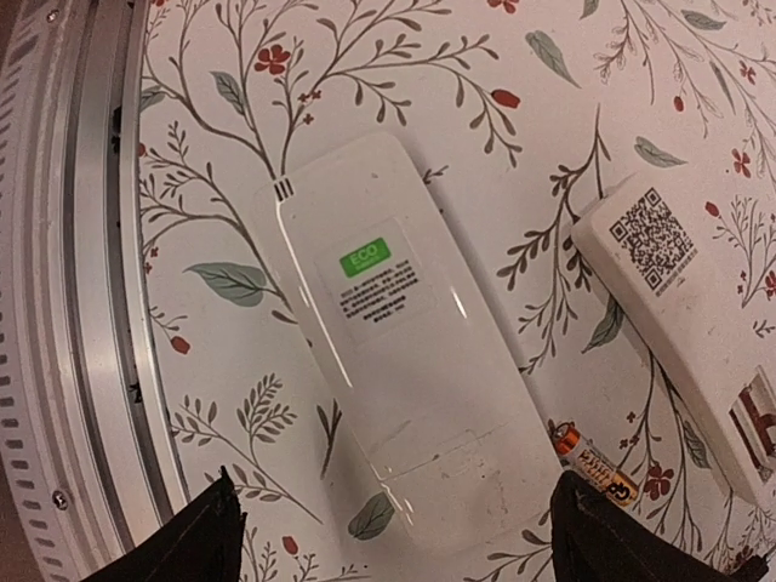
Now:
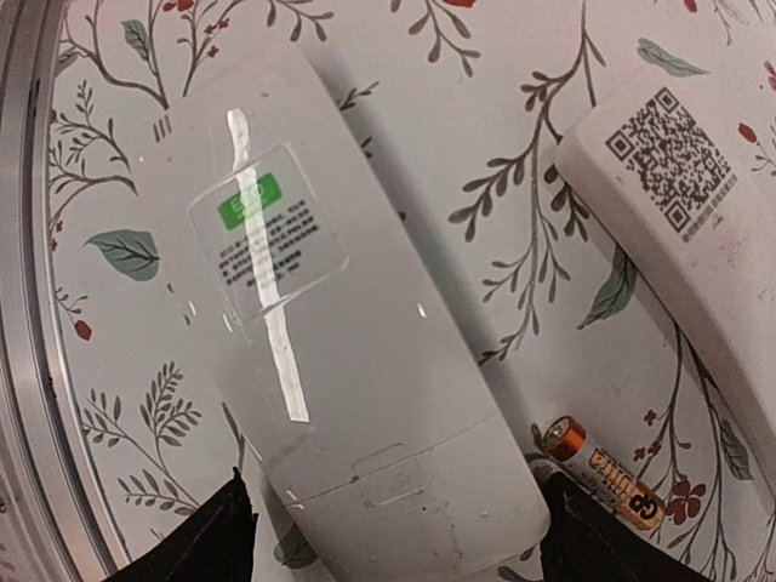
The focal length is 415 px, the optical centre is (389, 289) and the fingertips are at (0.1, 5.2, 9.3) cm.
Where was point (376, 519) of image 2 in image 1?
[448, 486]
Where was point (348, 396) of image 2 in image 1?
[432, 397]
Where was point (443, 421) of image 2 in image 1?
[498, 414]
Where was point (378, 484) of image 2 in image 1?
[452, 460]
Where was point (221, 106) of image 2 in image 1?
[337, 179]
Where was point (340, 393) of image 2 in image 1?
[427, 395]
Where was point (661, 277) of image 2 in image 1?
[640, 319]
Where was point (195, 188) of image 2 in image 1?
[319, 242]
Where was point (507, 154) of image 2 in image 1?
[538, 228]
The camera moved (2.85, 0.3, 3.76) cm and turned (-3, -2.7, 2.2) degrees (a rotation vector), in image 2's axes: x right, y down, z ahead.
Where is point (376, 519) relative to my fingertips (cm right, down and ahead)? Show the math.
In image 1: (448, 486)
Lens distortion: too large to triangulate
Estimated depth ≈ 8.1 cm
Right of the camera ≈ -0.3 cm
Down from the camera ≈ 5.0 cm
Offset = (right, down, depth) − fingertips = (-0.3, 5.0, 8.1) − (0.1, 5.2, 9.3) = (-0.4, -0.2, -1.2) cm
Between the fingers? yes
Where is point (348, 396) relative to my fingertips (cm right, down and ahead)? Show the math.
In image 1: (432, 397)
Lens distortion: small
With the camera's turn undone = (432, 397) rotated by (3, 2.7, -2.2) degrees = (455, 373)
Shift in x = 455 − 348 = 107 px
Pixels from centre = 455 − 389 = 66 px
Depth = (focal length × move right − pixels from centre × move ahead) ÷ shift = (415 × 2.85 − 66 × 3.76) ÷ 107 = (1182.75 − 248.16) ÷ 107 = 934.59 ÷ 107 = 8.7 cm
Right of the camera = (x − centre x) × depth ÷ focal length = (348 − 389) × 8.7 ÷ 415 = -0.9 cm
Down from the camera = (y − centre y) × depth ÷ focal length = (396 − 289) × 8.7 ÷ 415 = 2.2 cm
Offset = (right, down, depth) − fingertips = (-0.9, 2.2, 8.7) − (0.1, 5.2, 9.3) = (-1.0, -3.0, -0.6) cm
Between the fingers? no
